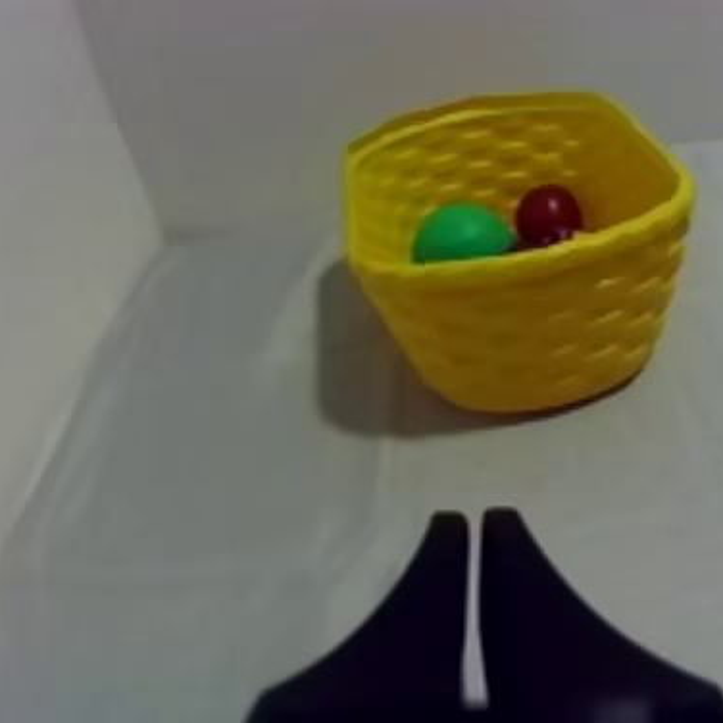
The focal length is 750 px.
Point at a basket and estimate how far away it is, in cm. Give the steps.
Position in the image: (522, 316)
Endpoints: (347, 261), (685, 246)
Size in pixels = √((685 − 347)² + (261 − 246)²) = 338 px
Real size ≈ 17.9 cm
Distance from the camera = focal length × real size / size in pixels = 750 × 17.9 / 338 = 39.7 cm
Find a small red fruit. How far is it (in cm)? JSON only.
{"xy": [550, 214], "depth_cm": 52.7}
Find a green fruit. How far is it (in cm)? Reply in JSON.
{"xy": [460, 237], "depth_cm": 47.5}
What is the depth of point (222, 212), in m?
0.72
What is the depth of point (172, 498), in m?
0.43
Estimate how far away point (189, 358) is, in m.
0.56
